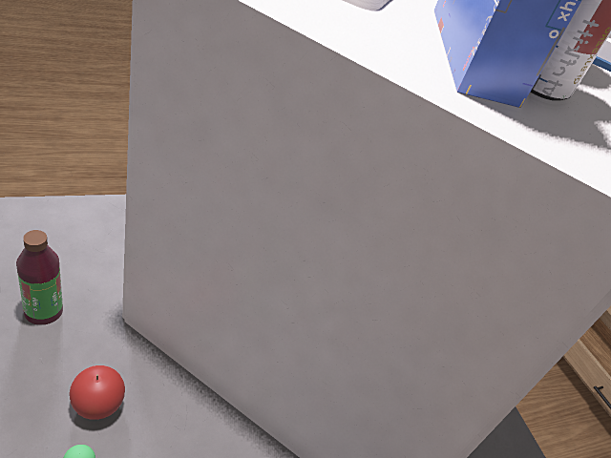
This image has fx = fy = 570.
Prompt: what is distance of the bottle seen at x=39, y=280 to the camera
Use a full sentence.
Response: Along the camera's viewing axis, the bottle seen at x=39, y=280 is 0.815 meters out.

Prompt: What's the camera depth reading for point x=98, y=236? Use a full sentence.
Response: In camera coordinates, point x=98, y=236 has a depth of 1.039 meters.

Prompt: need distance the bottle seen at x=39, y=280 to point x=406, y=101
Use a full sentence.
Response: The bottle seen at x=39, y=280 and point x=406, y=101 sit about 0.605 meters from each other.

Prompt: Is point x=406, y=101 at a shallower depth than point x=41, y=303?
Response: yes

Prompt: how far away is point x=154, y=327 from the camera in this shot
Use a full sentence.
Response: The camera is separated from point x=154, y=327 by 0.878 meters.

